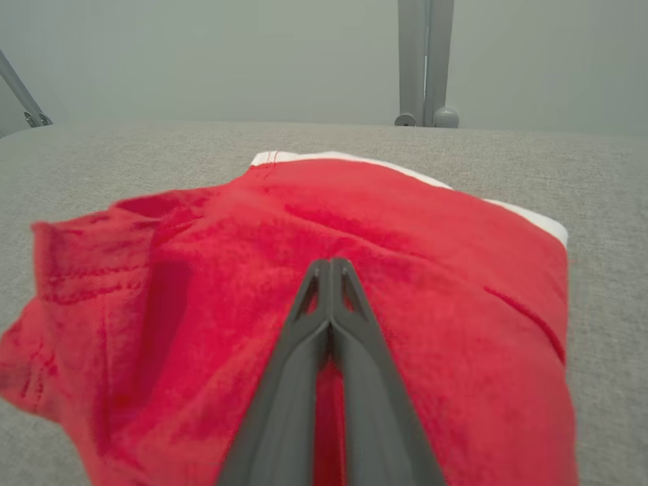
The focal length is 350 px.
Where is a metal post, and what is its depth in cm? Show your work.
Location: (417, 58)
Edge pixels: (398, 57), (449, 57)
Span in the image = 449 - 398 = 51 px
Actual span: about 7.1 cm
Distance = focal length * actual span / span in the image = 350 * 7.1 / 51 = 48.7 cm
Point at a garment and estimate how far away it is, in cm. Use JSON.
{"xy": [183, 306], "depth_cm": 11.7}
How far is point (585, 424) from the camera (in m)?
0.11
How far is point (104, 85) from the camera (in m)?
0.78
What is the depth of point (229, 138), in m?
0.32
